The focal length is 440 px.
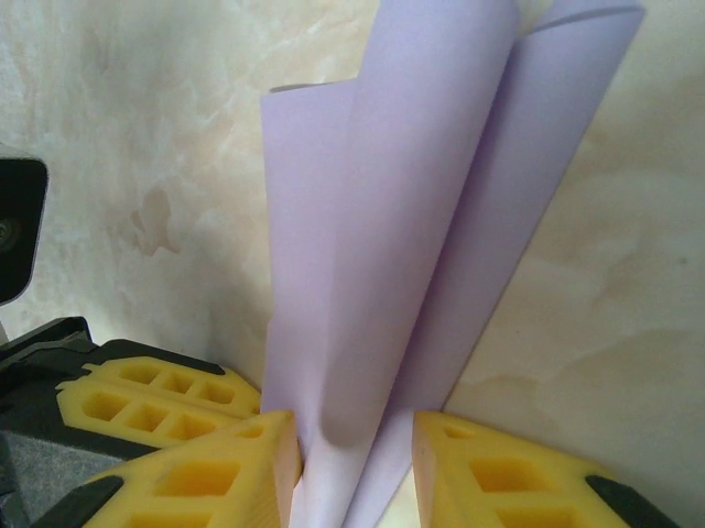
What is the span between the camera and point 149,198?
0.579 ft

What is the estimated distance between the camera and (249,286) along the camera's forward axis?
13.5 cm

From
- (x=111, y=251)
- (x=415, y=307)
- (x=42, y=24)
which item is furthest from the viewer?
(x=42, y=24)

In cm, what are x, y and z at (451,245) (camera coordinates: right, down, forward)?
(1.8, -0.4, 8.1)

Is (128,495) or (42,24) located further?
(42,24)

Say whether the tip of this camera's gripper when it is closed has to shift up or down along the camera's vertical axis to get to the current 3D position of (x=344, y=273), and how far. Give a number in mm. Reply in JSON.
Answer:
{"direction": "up", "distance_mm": 34}

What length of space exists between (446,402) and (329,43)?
0.274 feet

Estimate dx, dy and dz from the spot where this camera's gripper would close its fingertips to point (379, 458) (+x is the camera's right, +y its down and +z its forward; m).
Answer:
(0.006, 0.009, 0.008)

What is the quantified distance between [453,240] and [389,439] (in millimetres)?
49

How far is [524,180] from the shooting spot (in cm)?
7.2

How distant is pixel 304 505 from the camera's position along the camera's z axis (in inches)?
4.36

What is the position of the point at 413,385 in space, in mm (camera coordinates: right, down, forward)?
(13, 25, 92)

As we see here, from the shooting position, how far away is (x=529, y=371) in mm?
77

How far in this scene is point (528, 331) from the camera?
0.076 metres

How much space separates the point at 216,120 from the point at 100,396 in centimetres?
8.7

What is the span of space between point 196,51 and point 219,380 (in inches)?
4.14

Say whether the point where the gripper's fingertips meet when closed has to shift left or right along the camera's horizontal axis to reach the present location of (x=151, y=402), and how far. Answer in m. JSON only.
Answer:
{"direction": "left", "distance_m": 0.055}

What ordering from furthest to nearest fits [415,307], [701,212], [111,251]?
1. [111,251]
2. [415,307]
3. [701,212]

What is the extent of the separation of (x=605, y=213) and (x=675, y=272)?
0.49 inches

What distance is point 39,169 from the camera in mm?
120

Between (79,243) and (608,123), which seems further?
(79,243)

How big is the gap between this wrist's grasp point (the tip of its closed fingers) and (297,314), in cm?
3.8

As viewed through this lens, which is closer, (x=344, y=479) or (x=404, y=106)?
(x=404, y=106)

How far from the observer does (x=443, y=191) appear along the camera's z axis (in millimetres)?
73

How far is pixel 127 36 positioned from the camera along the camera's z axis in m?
0.171

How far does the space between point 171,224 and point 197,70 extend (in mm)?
58

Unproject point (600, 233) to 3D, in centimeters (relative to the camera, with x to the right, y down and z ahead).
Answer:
(3.8, -0.5, 6.6)
